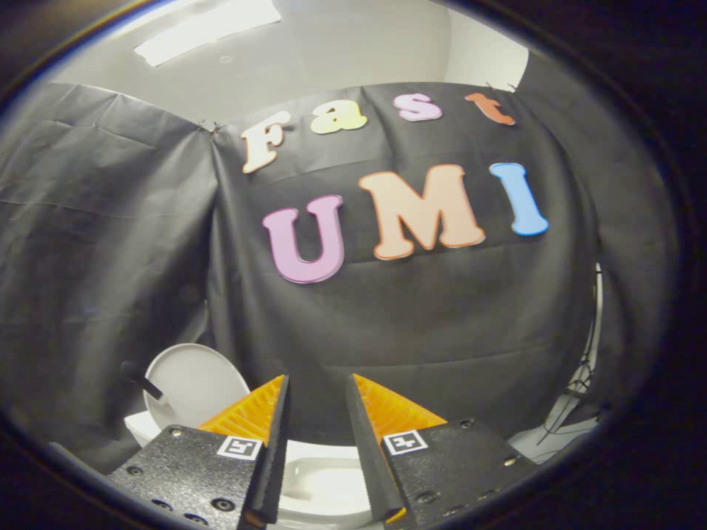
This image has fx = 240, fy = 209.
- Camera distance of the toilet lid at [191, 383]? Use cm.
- 39.7 centimeters
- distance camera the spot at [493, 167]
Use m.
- 0.648 meters
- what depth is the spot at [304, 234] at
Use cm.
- 78.9 centimeters
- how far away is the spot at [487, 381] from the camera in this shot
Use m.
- 0.581 meters
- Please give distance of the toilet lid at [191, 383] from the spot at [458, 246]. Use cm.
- 84.1 centimeters
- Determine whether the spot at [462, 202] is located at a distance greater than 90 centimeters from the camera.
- No
